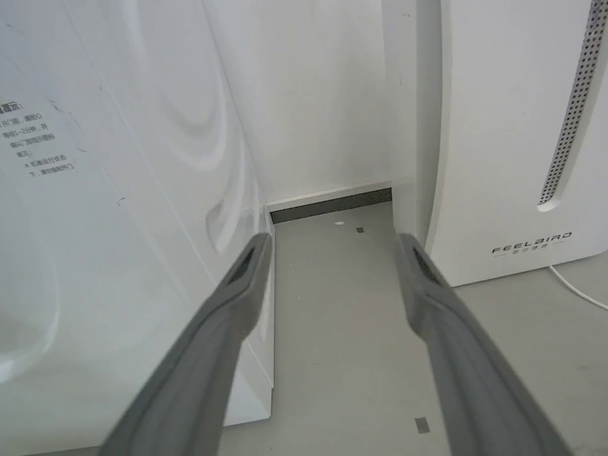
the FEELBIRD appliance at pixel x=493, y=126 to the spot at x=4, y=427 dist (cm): 75.4
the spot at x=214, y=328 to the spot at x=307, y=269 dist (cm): 65.7
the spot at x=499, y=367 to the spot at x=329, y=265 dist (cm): 65.9
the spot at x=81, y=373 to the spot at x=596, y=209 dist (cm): 75.1
